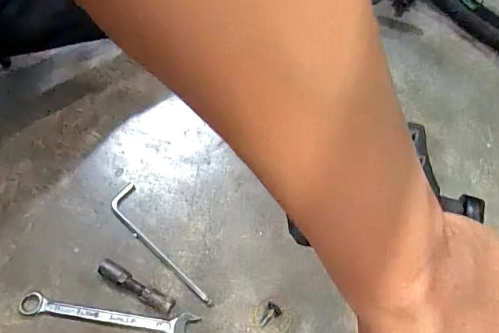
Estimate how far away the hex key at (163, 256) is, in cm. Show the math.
Edge pixels: (127, 184), (209, 307)
Real span across the view ~ 18.9 cm
Span in the image = sqrt((209 - 127)**2 + (307 - 184)**2) = 148 px
Focal length ~ 380 px
Depth = focal length * real span / span in the image = 380 * 18.9 / 148 = 48.5 cm
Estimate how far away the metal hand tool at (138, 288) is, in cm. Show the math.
Edge pixels: (99, 265), (171, 309)
Real span across the view ~ 10.4 cm
Span in the image = sqrt((171 - 99)**2 + (309 - 265)**2) = 84 px
Depth = focal length * real span / span in the image = 380 * 10.4 / 84 = 47.0 cm
